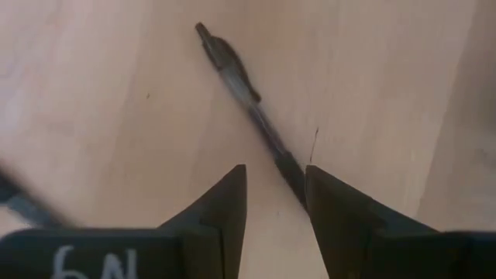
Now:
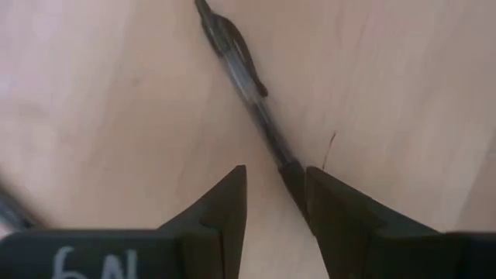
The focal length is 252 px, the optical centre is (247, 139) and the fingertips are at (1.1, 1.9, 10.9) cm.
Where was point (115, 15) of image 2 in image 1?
[129, 42]
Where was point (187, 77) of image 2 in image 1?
[193, 89]
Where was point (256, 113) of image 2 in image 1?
[251, 116]
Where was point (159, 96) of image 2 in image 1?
[168, 107]
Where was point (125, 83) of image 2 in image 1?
[138, 98]
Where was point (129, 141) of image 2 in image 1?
[144, 147]
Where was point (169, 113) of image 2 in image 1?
[178, 121]
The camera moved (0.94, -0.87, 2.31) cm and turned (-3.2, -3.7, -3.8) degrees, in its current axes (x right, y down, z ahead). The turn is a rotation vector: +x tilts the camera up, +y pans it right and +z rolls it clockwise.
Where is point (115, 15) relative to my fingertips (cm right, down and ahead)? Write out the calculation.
In image 1: (129, 42)
Lens distortion: small
Corrected for the turn = (129, 42) rotated by (3.2, 3.7, 3.8) degrees = (153, 21)
Parallax in x = 153 - 115 = 38 px
Pixels from centre = 153 - 247 = -94 px
Depth = (focal length * move right - pixels from centre * move ahead) / parallax = (252 * 0.94 - (-94) * 2.31) / 38 = (236.88 - (-217.14)) / 38 = 454.02 / 38 = 11.9 cm
Right of the camera = (x - centre x) * depth / focal length = (115 - 247) * 11.9 / 252 = -6.2 cm
Down from the camera = (y - centre y) * depth / focal length = (15 - 139) * 11.9 / 252 = -5.9 cm
From the fingertips = (right, down, depth) - fingertips = (-6.2, -5.9, 11.9) - (1.1, 1.9, 10.9) = (-7.3, -7.8, 1.0) cm
Between the fingers? no
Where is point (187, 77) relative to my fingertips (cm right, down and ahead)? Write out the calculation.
In image 1: (193, 89)
Lens distortion: small
Corrected for the turn = (193, 89) rotated by (3.2, 3.7, 3.8) degrees = (213, 72)
Parallax in x = 213 - 187 = 26 px
Pixels from centre = 213 - 247 = -34 px
Depth = (focal length * move right - pixels from centre * move ahead) / parallax = (252 * 0.94 - (-34) * 2.31) / 26 = (236.88 - (-78.54)) / 26 = 315.42 / 26 = 12.1 cm
Right of the camera = (x - centre x) * depth / focal length = (187 - 247) * 12.1 / 252 = -2.9 cm
Down from the camera = (y - centre y) * depth / focal length = (77 - 139) * 12.1 / 252 = -3.0 cm
From the fingertips = (right, down, depth) - fingertips = (-2.9, -3.0, 12.1) - (1.1, 1.9, 10.9) = (-4.0, -4.9, 1.2) cm
Between the fingers? no
